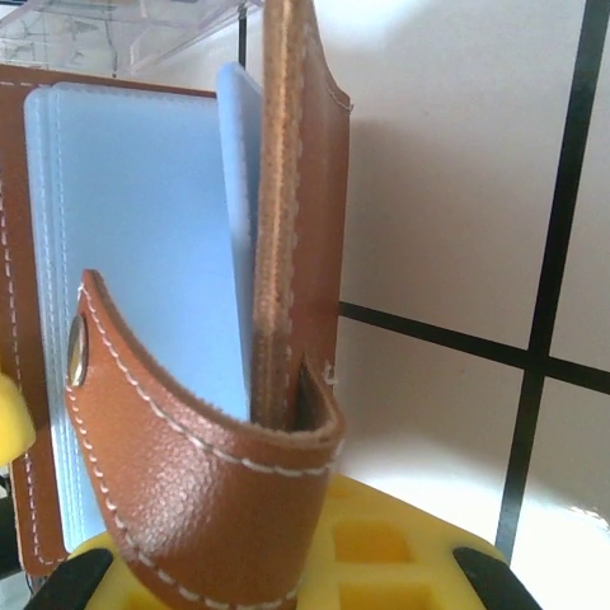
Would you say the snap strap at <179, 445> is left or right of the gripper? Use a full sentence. Aligning the TCP with the snap strap at <179, 445> requires a shift to the left.
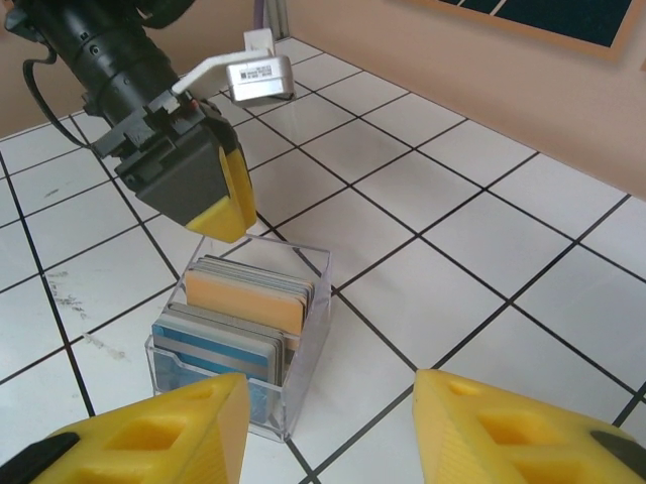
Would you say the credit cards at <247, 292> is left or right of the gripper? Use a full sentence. Aligning the TCP with the credit cards at <247, 292> requires a shift to the left.
